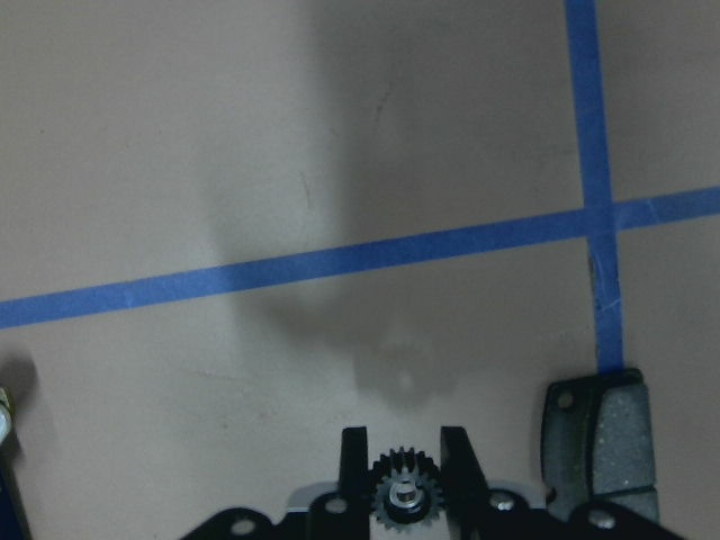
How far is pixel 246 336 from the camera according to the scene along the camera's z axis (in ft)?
0.629

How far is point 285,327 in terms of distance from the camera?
191 millimetres

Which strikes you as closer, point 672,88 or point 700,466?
point 672,88

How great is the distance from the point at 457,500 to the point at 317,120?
0.124m

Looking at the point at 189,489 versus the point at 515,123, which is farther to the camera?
the point at 189,489

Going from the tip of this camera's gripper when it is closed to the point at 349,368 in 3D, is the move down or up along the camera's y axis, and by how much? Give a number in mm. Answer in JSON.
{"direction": "up", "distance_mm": 21}

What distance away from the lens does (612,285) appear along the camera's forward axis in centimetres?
19.1

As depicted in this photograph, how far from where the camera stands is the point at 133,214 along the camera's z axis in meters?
0.182

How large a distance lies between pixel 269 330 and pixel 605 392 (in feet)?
0.410

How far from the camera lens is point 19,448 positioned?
0.199 m

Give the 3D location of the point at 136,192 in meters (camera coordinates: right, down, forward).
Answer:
(-0.078, -0.027, 0.180)

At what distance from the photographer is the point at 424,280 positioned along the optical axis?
0.189 meters

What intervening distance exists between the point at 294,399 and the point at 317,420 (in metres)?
0.012

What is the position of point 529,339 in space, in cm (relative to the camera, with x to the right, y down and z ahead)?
(6.2, 2.5, 19.4)

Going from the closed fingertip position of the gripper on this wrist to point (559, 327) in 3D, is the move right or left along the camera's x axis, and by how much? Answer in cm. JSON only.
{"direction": "right", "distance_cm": 6.0}

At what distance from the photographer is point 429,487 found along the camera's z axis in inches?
5.90

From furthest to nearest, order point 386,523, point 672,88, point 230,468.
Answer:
1. point 230,468
2. point 672,88
3. point 386,523

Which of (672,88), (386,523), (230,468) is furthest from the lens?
(230,468)

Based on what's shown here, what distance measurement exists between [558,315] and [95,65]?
18.3cm

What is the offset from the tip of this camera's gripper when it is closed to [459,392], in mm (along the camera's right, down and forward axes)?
(24, -12, 38)

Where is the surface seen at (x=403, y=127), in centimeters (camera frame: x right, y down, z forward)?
(1.4, -4.9, 17.8)

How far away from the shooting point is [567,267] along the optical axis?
189mm

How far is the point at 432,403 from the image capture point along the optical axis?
0.651ft

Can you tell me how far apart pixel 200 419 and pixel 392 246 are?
9.7 centimetres

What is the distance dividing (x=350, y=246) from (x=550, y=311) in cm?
7.7

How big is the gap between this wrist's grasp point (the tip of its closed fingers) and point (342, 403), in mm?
43

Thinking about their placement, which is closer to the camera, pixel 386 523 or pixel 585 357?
pixel 386 523
